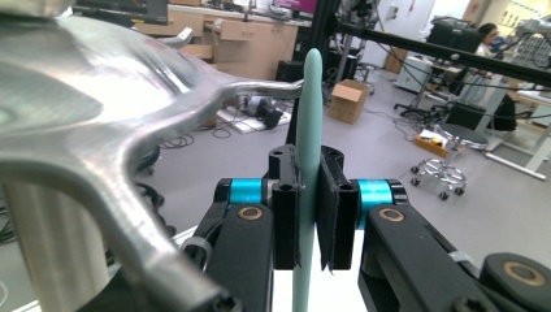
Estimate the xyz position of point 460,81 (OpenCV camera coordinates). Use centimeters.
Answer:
(214.2, -86.5, 324.1)

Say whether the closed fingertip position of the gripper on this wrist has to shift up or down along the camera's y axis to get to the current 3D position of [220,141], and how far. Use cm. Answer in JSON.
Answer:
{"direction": "up", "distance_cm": 12.2}

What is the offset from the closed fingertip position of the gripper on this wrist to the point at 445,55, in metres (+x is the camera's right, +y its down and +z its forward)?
(0.572, -0.353, 0.848)

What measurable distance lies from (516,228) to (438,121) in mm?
1694

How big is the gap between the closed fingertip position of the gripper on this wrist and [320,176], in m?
0.018

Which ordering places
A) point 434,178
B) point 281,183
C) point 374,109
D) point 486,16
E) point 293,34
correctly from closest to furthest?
point 281,183 → point 434,178 → point 293,34 → point 374,109 → point 486,16

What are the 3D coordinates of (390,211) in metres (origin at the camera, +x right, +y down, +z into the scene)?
(0.031, 0.015, 0.075)

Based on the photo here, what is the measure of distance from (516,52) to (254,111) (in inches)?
104.99

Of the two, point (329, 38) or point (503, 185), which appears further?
point (503, 185)

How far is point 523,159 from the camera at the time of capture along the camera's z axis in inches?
115.47

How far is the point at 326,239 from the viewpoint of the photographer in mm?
89

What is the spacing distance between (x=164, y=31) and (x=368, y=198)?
2612 mm

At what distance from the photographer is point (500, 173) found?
2.567 m

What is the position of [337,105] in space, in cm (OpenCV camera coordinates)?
(65.0, -52.9, 298.5)

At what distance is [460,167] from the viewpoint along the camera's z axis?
2.525 metres

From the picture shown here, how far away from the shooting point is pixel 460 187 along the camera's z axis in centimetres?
208.0

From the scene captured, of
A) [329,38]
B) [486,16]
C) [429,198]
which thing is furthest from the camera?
[486,16]

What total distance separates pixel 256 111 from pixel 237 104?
184mm

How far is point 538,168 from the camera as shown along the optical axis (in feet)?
9.151

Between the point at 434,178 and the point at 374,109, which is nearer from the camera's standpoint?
the point at 434,178

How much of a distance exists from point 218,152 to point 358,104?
1609 mm

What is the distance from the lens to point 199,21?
2.449 m

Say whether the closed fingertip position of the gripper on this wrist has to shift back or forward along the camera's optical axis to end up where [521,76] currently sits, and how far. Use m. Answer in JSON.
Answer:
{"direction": "forward", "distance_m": 0.727}

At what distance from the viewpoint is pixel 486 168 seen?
8.565 ft

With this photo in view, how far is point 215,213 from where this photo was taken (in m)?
0.079

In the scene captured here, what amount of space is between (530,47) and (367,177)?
7.137 ft

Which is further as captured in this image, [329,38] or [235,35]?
[235,35]
